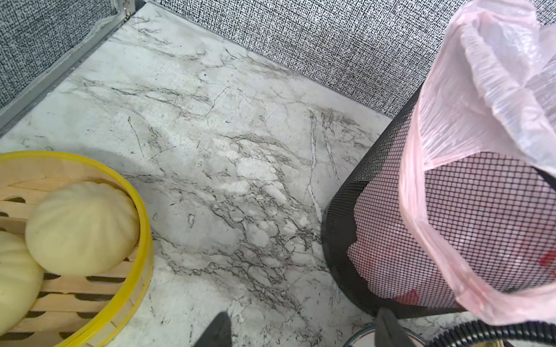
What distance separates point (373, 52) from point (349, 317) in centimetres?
43.9

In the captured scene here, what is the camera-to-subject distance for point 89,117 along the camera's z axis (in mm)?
345

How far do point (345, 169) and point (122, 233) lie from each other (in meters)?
0.320

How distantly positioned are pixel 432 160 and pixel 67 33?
516 mm

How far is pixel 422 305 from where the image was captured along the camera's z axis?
27.6cm

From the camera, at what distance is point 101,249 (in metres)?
0.225

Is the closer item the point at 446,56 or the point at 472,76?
the point at 472,76

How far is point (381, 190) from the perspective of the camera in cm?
26.6

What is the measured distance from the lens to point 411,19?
467 mm

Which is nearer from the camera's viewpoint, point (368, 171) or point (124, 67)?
point (368, 171)

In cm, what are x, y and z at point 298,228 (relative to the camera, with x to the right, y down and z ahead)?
(2.9, 6.8, 36.2)

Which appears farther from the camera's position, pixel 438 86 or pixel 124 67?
pixel 124 67

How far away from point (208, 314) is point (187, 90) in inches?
11.30

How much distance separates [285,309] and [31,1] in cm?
46.3

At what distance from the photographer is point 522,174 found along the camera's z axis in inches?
5.68

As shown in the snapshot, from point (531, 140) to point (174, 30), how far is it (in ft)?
1.642

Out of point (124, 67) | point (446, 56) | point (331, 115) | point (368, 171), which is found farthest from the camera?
point (331, 115)

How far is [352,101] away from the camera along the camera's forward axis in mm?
550

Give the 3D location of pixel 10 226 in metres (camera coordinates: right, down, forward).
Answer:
(-0.217, 0.040, 0.244)

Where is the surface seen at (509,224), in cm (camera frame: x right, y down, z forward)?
(14.4, 2.9, 16.1)

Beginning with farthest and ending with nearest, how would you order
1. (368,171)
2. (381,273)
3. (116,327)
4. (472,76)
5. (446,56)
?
(368,171)
(381,273)
(116,327)
(446,56)
(472,76)

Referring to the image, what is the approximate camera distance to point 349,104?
537 mm

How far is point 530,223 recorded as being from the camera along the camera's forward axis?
152 mm
